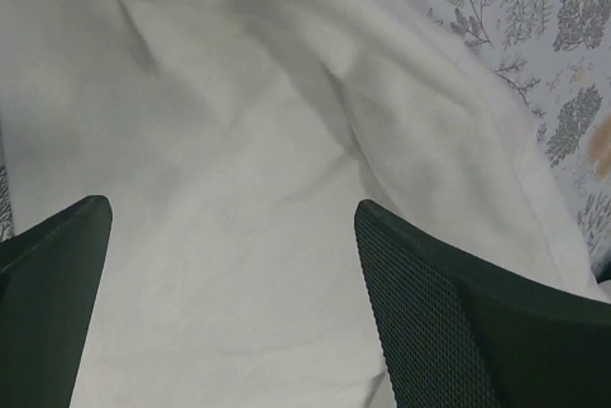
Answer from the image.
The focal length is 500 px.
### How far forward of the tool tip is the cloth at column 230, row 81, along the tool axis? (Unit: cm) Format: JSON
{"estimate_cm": 6.0}

